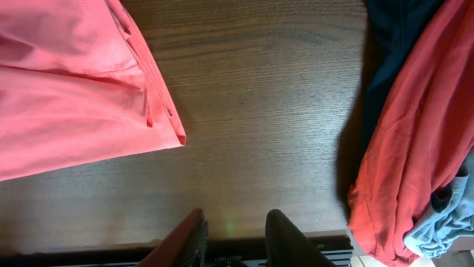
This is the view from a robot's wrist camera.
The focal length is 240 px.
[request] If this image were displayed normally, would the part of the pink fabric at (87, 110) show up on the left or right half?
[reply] left
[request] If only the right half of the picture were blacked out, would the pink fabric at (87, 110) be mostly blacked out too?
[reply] no
